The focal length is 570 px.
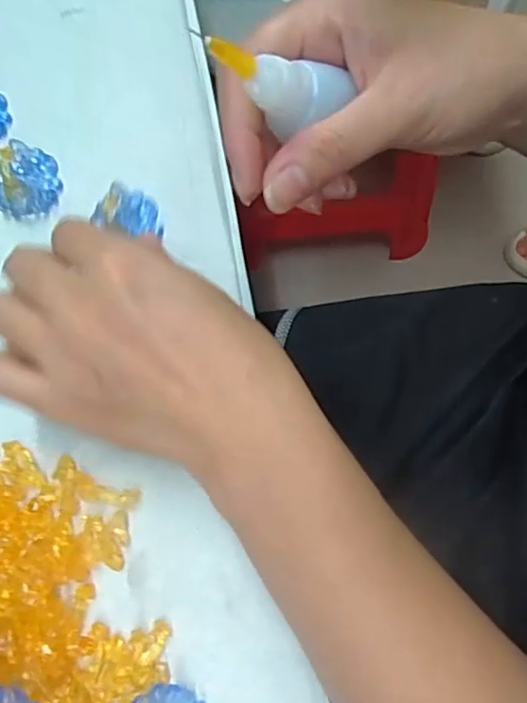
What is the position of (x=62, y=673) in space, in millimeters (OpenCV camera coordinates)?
(-70, 113, 195)

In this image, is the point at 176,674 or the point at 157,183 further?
the point at 157,183

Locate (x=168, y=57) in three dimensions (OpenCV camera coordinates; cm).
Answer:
(-4.8, -15.0, 30.3)

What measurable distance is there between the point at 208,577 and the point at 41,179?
197mm

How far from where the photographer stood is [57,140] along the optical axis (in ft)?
0.95

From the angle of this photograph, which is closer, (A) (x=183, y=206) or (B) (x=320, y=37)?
(B) (x=320, y=37)

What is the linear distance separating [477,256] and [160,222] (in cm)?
49.0

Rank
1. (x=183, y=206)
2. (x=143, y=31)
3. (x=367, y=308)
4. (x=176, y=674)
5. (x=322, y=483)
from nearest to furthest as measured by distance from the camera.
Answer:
(x=322, y=483)
(x=176, y=674)
(x=183, y=206)
(x=143, y=31)
(x=367, y=308)

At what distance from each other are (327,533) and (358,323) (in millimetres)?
225

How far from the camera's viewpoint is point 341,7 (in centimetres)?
18.3

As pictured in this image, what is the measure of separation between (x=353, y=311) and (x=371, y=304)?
1.8 centimetres

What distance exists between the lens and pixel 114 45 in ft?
1.02

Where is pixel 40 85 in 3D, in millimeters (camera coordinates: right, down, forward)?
(-113, -135, 304)

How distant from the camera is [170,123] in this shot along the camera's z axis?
288 millimetres

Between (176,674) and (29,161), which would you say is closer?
(176,674)

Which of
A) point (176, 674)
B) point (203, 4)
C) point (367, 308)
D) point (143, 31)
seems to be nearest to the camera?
point (176, 674)

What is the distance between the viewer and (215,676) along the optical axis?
0.660ft

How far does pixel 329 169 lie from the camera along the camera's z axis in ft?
0.61

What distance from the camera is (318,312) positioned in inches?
15.61

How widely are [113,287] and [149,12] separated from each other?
201mm

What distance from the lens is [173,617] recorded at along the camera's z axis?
0.685 feet

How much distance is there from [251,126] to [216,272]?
0.08 meters

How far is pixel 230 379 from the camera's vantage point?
0.602 feet
